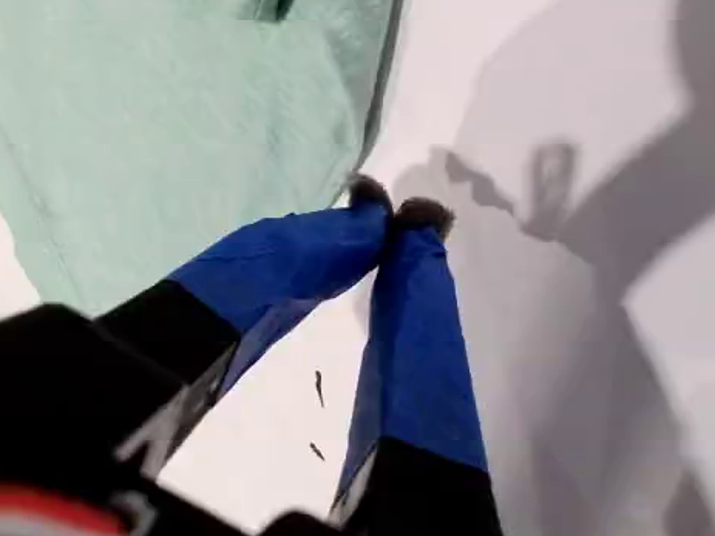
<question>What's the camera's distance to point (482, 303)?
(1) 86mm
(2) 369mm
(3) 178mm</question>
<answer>(3)</answer>
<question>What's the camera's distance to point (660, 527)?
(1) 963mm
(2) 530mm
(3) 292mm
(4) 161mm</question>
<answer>(4)</answer>
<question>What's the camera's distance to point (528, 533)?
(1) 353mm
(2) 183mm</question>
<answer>(2)</answer>
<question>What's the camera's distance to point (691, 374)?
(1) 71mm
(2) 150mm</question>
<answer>(2)</answer>
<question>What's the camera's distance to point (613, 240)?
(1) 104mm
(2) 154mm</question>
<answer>(2)</answer>
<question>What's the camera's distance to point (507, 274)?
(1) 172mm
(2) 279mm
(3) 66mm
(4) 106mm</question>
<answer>(1)</answer>
